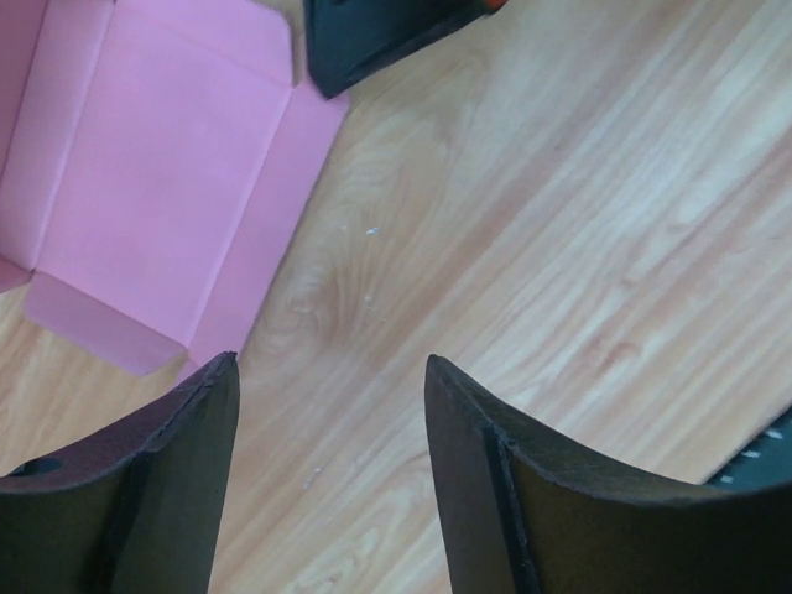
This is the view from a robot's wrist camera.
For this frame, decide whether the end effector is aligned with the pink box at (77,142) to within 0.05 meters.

Nope.

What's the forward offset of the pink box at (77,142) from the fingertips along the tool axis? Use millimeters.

110

